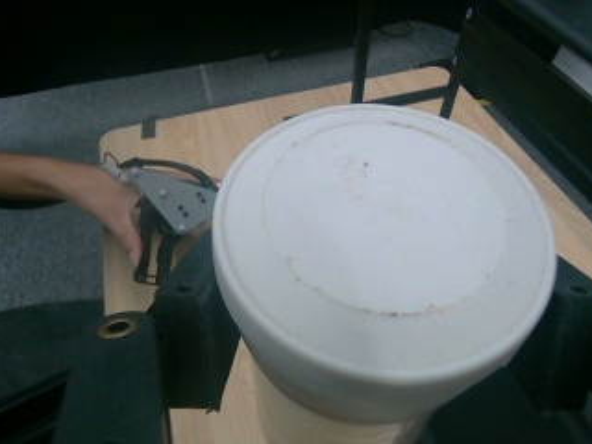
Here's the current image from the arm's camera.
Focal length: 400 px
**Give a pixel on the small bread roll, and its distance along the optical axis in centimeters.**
This photo doesn't show any small bread roll.

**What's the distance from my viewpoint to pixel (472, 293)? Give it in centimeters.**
~5.9 cm

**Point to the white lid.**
(387, 230)

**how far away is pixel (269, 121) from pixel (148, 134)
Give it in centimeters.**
~17.9 cm

